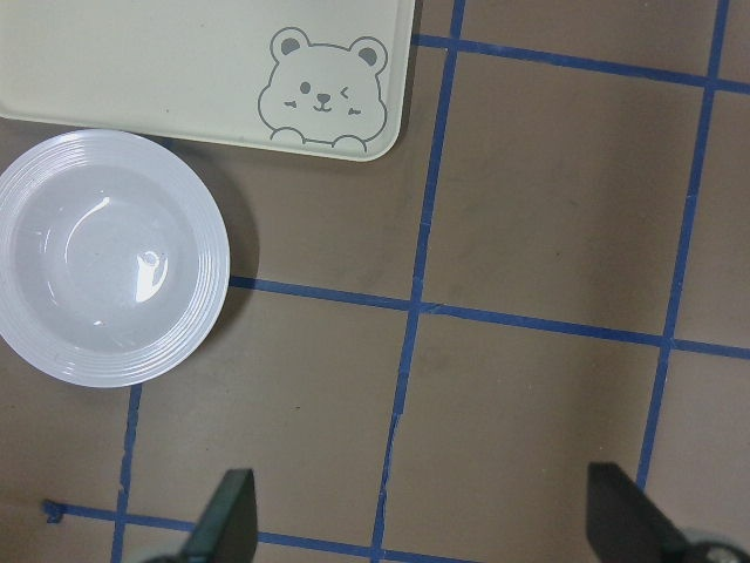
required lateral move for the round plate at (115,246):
left
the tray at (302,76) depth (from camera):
19.2 inches
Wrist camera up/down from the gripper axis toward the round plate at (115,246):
up
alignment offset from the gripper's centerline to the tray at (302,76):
3.1 inches to the left, 8.0 inches up
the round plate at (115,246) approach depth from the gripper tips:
13.5 inches
